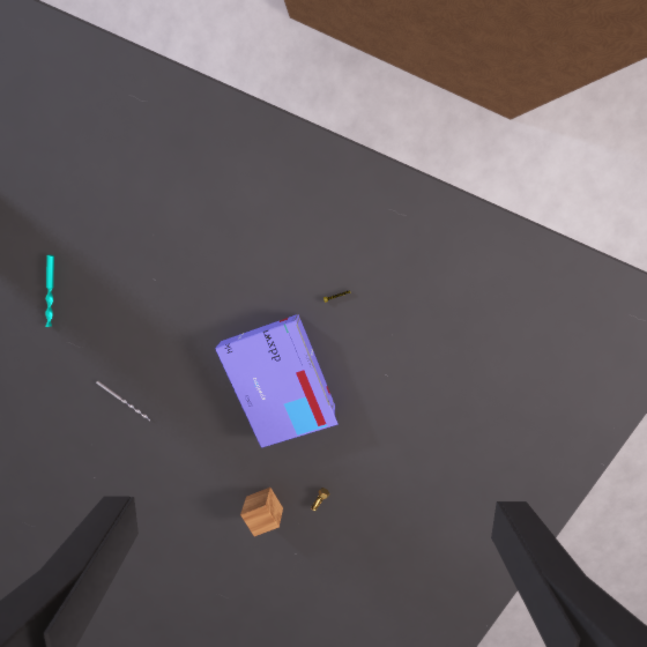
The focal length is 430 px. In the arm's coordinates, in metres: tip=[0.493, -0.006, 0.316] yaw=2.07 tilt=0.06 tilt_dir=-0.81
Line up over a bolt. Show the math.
Bolt: at (335, 296)
Where the gripper would land: (337, 292)
Gap right in the image ~ -0.002 m
Gap up in the image ~ -0.002 m
Image right, in the arm's axes = (cos(yaw), sin(yaw)) = (cos(2.07), sin(2.07)) = (-0.479, 0.878)
Image up, in the arm's axes = (-sin(yaw), cos(yaw)) = (-0.878, -0.479)
Move = gap right * image right + gap up * image up = -0.002 * (-0.479, 0.878) + (-0.002) * (-0.878, -0.479) = (0.003, -0.001) m
New position = tip + move = (0.493, -0.006) + (0.003, -0.001) = (0.496, -0.007) m
Length of the move = sqrt(0.003**2 + (-0.001)**2) = 0.003 m
Lined up to begin with (within 0.02 m)? 0.003 < 0.02, so yes
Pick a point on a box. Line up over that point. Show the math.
Box: at (279, 381)
Where the gripper would land: (337, 292)
Gap right in the image ~ -0.047 m
Gap up in the image ~ -0.074 m
Image right, in the arm's axes = (cos(yaw), sin(yaw)) = (cos(2.07), sin(2.07)) = (-0.479, 0.878)
Image up, in the arm's axes = (-sin(yaw), cos(yaw)) = (-0.878, -0.479)
Move = gap right * image right + gap up * image up = -0.047 * (-0.479, 0.878) + (-0.074) * (-0.878, -0.479) = (0.087, -0.006) m
New position = tip + move = (0.493, -0.006) + (0.087, -0.006) = (0.580, -0.012) m
Length of the move = sqrt(0.087**2 + (-0.006)**2) = 0.087 m
Lined up to begin with (within 0.02 m)? 0.087 >= 0.02, so no
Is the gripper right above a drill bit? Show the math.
Drill bit: at (121, 399)
Where the gripper would land: (337, 292)
Gap right in the image ~ -0.196 m
Gap up in the image ~ -0.106 m
Image right, in the arm's axes = (cos(yaw), sin(yaw)) = (cos(2.07), sin(2.07)) = (-0.479, 0.878)
Image up, in the arm's axes = (-sin(yaw), cos(yaw)) = (-0.878, -0.479)
Move = gap right * image right + gap up * image up = -0.196 * (-0.479, 0.878) + (-0.106) * (-0.878, -0.479) = (0.187, -0.121) m
New position = tip + move = (0.493, -0.006) + (0.187, -0.121) = (0.680, -0.127) m
Length of the move = sqrt(0.187**2 + (-0.121)**2) = 0.223 m
Lined up (within 0.02 m)? 0.223 >= 0.02, so no
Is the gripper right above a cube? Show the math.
Cube: at (261, 512)
Where the gripper would land: (337, 292)
Gap right in the image ~ -0.064 m
Gap up in the image ~ -0.202 m
Image right, in the arm's axes = (cos(yaw), sin(yaw)) = (cos(2.07), sin(2.07)) = (-0.479, 0.878)
Image up, in the arm's axes = (-sin(yaw), cos(yaw)) = (-0.878, -0.479)
Move = gap right * image right + gap up * image up = -0.064 * (-0.479, 0.878) + (-0.202) * (-0.878, -0.479) = (0.208, 0.041) m
New position = tip + move = (0.493, -0.006) + (0.208, 0.041) = (0.701, 0.035) m
Length of the move = sqrt(0.208**2 + 0.041**2) = 0.212 m
Lined up (within 0.02 m)? 0.212 >= 0.02, so no
